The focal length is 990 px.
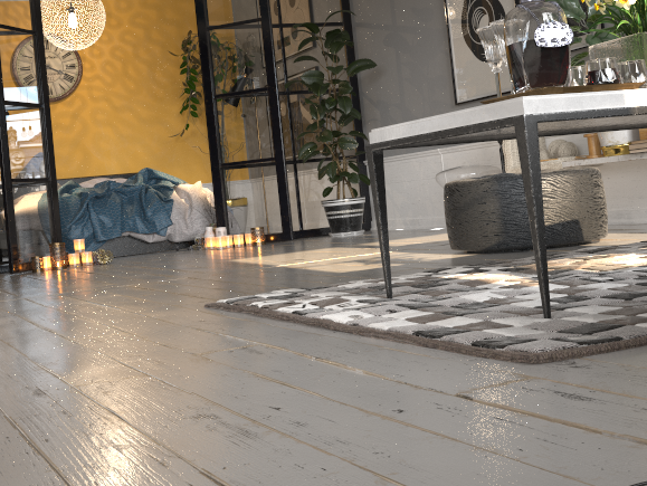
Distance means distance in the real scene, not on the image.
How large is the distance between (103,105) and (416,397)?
356 inches

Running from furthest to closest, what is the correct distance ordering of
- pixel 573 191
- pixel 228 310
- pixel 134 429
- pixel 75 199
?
pixel 75 199 > pixel 573 191 > pixel 228 310 > pixel 134 429

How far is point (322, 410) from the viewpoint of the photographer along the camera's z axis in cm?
158

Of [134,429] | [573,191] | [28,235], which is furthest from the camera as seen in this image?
[28,235]

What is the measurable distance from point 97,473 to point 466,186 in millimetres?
3389

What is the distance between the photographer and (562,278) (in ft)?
9.76

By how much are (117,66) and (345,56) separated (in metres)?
2.98

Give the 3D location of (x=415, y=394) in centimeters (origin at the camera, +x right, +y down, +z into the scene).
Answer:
(15, 24, 164)

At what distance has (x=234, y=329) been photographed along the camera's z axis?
2648mm

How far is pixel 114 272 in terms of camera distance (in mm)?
5954

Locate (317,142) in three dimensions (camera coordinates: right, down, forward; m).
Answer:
(-0.05, -0.85, 8.31)

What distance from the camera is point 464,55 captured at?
6.99m

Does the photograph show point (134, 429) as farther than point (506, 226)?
No

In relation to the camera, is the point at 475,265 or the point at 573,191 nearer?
the point at 475,265

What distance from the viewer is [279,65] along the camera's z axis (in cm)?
816

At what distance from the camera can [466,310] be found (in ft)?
8.20

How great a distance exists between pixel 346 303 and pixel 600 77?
92 cm

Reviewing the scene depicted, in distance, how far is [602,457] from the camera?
1.20 meters

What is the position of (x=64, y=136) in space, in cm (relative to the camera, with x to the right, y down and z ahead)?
(-267, -109, 998)

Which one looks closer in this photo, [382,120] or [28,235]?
[28,235]

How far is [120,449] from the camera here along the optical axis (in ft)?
4.68

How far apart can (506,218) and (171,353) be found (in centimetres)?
240

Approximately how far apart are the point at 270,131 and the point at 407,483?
6.68 metres
